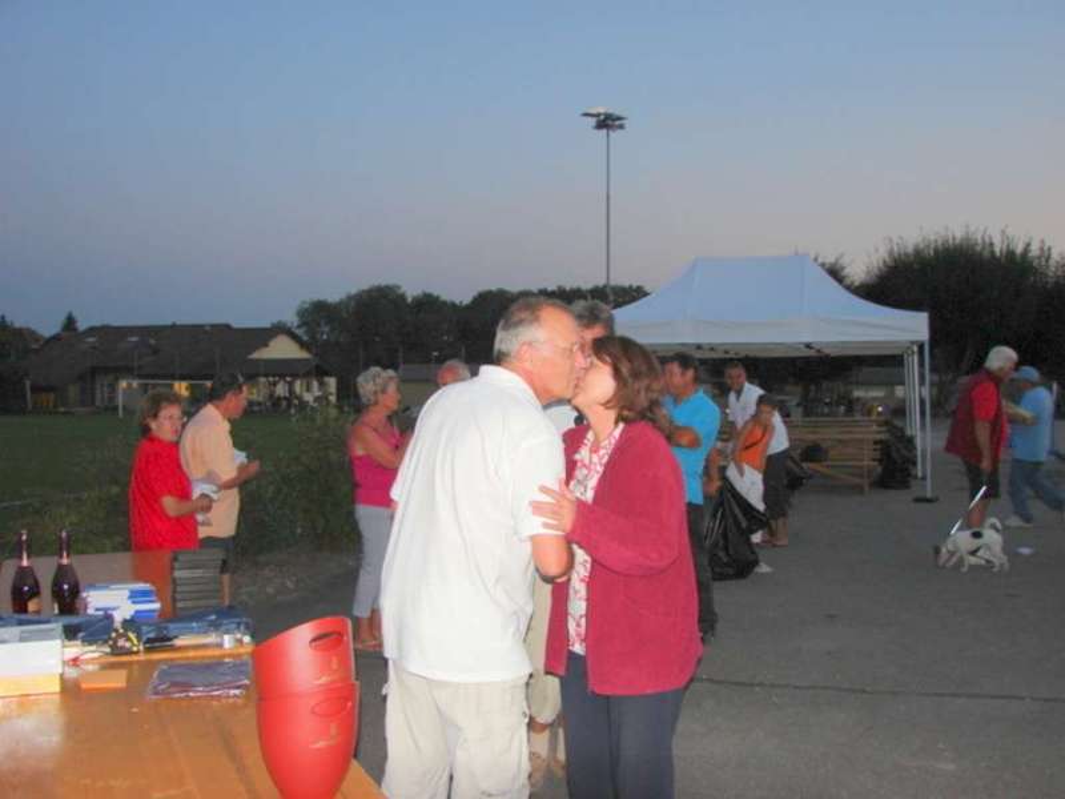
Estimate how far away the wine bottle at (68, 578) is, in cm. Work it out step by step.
Opposite edges: (65, 529), (64, 616)
Actual span ≈ 29.5 cm
Span in the image = √((65 - 64)² + (616 - 529)²) = 87 px
Focal length ≈ 1110 px
Distance = focal length × actual span / span in the image = 1110 × 29.5 / 87 = 376.4 cm
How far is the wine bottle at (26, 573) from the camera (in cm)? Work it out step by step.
Opposite edges: (26, 530), (26, 615)
Actual span ≈ 28.6 cm
Span in the image = 615 - 530 = 85 px
Distance = focal length × actual span / span in the image = 1110 × 28.6 / 85 = 373.5 cm
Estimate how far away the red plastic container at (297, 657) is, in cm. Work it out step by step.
Opposite edges: (252, 666), (353, 645)
Actual span ≈ 19.2 cm
Span in the image = √((353 - 252)² + (666 - 645)²) = 103 px
Distance = focal length × actual span / span in the image = 1110 × 19.2 / 103 = 206.9 cm
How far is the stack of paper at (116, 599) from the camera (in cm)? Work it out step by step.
Opposite edges: (82, 600), (160, 602)
Actual span ≈ 25.1 cm
Span in the image = √((160 - 82)² + (602 - 600)²) = 78 px
Distance = focal length × actual span / span in the image = 1110 × 25.1 / 78 = 357.2 cm
